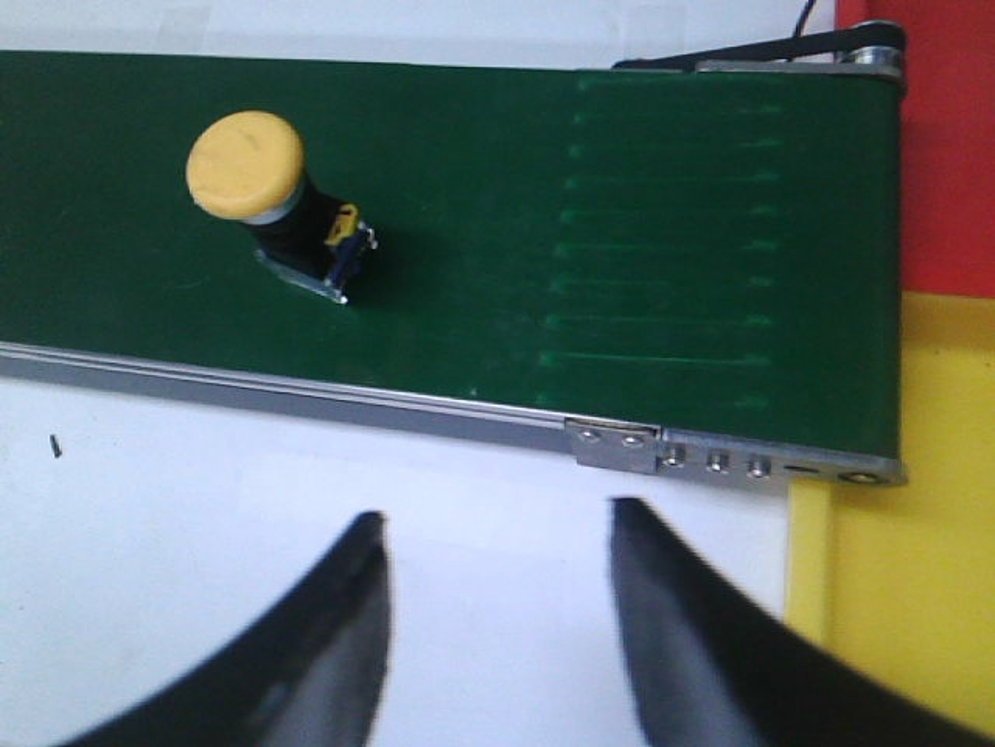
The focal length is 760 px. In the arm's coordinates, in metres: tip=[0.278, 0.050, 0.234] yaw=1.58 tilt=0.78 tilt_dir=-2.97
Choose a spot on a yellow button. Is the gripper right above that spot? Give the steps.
Yellow button: at (246, 159)
Going straight down, the gripper lands at: (596, 643)
Error right in the image ≈ -0.091 m
Error up in the image ≈ 0.138 m
Image right, in the arm's axes = (cos(yaw), sin(yaw)) = (cos(1.58), sin(1.58)) = (-0.009, 1.000)
Image up, in the arm's axes = (-sin(yaw), cos(yaw)) = (-1.000, -0.009)
Move = error right × image right + error up × image up = -0.091 × (-0.009, 1.000) + 0.138 × (-1.000, -0.009) = (-0.137, -0.092) m
New position = tip + move = (0.278, 0.050) + (-0.137, -0.092) = (0.141, -0.042) m
Length of the move = √((-0.137)² + (-0.092)²) = 0.165 m
Lined up (within 0.02 m)? 0.165 ≥ 0.02, so no
